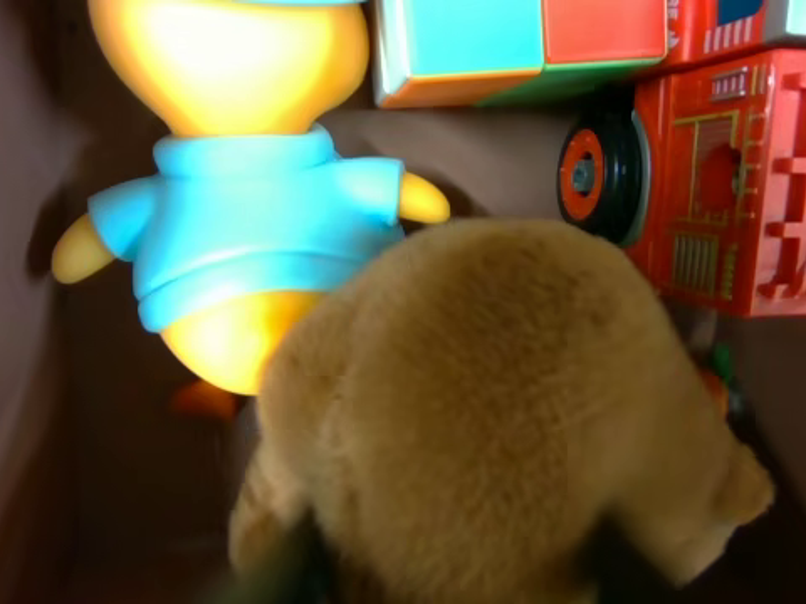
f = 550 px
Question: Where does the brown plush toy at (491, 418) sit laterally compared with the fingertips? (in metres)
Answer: right by 0.005 m

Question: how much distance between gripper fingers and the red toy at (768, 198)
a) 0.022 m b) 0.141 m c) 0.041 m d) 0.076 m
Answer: d) 0.076 m

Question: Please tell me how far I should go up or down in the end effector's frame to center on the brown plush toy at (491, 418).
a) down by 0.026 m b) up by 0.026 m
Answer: b) up by 0.026 m

